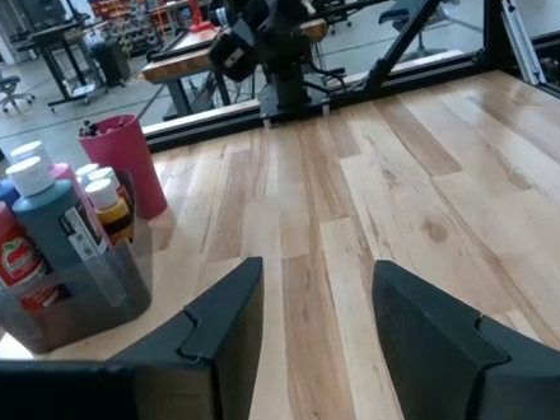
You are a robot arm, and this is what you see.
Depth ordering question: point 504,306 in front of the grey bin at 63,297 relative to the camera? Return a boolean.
True
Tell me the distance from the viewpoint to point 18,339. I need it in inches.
Maybe 14.8in.
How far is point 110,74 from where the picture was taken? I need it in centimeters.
513.5cm from the camera.
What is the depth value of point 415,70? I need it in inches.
About 29.9in.
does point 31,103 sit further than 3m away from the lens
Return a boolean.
True
